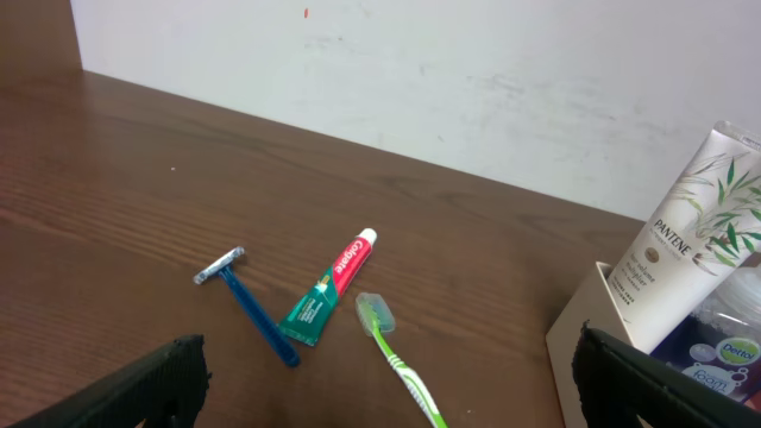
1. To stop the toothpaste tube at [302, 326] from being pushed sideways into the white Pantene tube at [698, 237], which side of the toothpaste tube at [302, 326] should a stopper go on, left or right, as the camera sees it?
Right
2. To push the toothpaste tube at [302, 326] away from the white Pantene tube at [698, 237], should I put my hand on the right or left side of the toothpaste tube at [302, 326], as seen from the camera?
Right
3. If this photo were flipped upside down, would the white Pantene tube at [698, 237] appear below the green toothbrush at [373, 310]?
Yes
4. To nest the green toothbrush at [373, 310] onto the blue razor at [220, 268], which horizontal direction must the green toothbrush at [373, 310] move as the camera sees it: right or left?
Left
